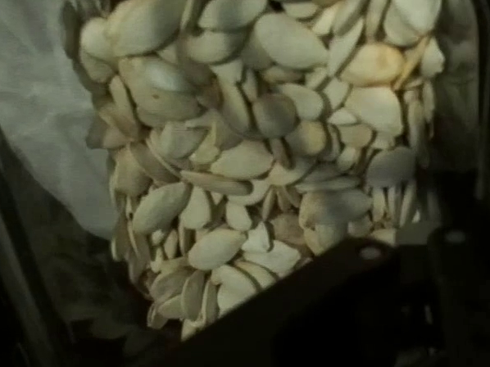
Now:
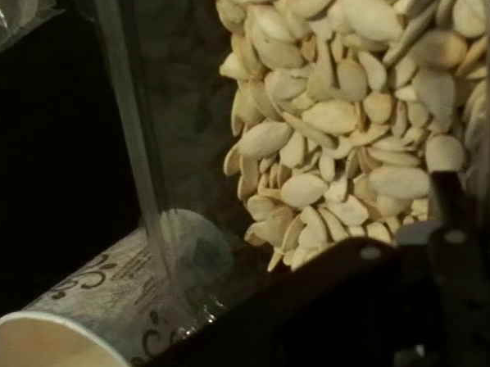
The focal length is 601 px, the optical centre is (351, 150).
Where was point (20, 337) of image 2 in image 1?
out of view
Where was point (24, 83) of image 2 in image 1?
out of view
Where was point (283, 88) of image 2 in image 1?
moved
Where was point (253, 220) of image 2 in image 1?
moved
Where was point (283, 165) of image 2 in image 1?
moved
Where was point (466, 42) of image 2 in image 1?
moved
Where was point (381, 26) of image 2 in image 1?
moved
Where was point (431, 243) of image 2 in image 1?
on the gripper
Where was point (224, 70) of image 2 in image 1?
moved
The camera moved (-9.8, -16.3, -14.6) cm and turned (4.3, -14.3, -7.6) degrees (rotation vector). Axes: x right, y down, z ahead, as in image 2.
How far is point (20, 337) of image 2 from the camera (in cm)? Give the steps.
In image 1: out of view, so can't triangulate
Estimated depth ≈ 29.4 cm
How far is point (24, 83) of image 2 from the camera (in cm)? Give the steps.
In image 1: out of view, so can't triangulate
Estimated depth ≈ 35.5 cm
